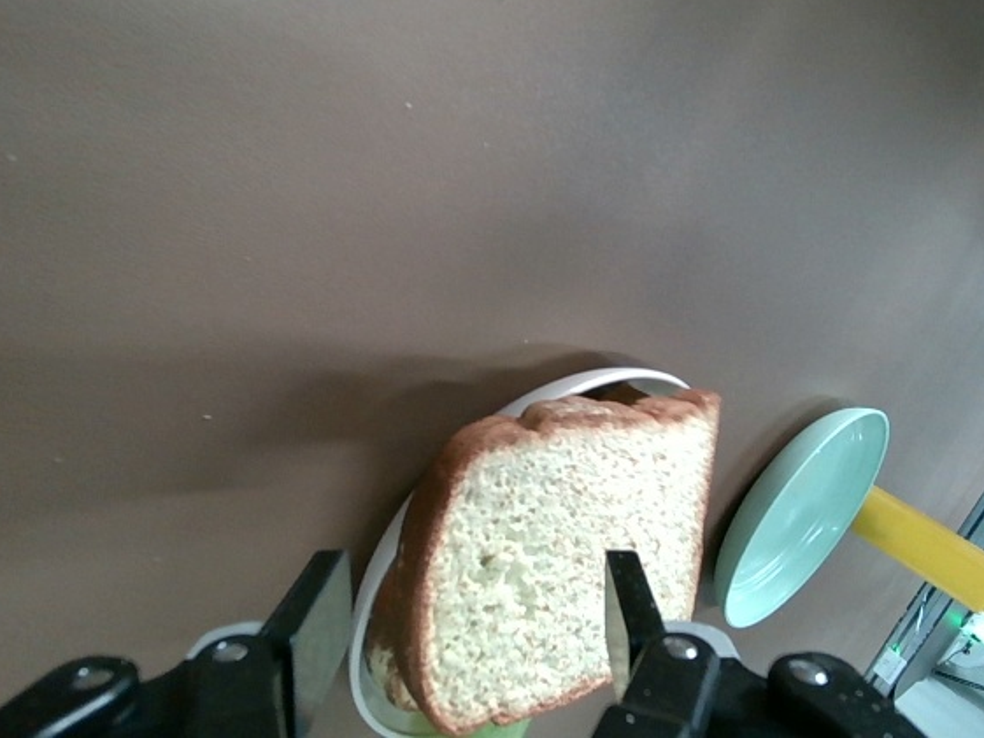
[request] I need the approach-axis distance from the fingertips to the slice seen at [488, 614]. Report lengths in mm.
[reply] Looks like 51 millimetres.
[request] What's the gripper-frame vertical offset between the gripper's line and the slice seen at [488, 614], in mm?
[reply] Target offset 35 millimetres down.
